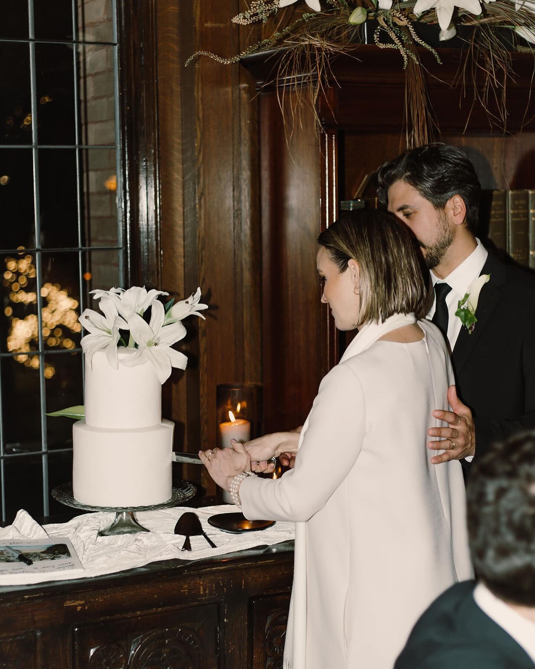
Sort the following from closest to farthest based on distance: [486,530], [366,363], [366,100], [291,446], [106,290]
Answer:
[486,530] → [366,363] → [291,446] → [366,100] → [106,290]

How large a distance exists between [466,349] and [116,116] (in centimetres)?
169

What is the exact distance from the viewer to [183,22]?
2.97 metres

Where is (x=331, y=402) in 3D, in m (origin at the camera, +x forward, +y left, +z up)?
(1.58, -0.12, -0.13)

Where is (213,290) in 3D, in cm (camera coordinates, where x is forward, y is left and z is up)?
(311, 21, 17)

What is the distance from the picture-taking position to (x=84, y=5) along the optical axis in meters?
3.05

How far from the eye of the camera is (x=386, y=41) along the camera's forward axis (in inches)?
110

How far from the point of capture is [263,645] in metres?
2.03

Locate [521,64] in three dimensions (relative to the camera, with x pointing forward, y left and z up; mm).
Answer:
(2842, -887, 944)

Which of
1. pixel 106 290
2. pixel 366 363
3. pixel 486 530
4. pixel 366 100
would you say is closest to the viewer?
pixel 486 530

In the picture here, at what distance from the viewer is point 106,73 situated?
3.09 meters

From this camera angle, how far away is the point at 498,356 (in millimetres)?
2104

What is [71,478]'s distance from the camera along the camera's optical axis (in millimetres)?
3178

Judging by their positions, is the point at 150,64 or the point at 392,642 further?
the point at 150,64

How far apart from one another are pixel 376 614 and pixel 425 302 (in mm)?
652

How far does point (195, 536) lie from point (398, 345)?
83cm

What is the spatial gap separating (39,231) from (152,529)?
142 cm

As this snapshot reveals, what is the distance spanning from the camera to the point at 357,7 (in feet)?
9.09

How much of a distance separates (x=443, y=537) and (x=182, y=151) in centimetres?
187

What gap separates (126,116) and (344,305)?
168cm

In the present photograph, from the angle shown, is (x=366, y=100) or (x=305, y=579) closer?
(x=305, y=579)

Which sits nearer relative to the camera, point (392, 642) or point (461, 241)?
point (392, 642)

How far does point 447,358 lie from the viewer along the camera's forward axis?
70.3 inches
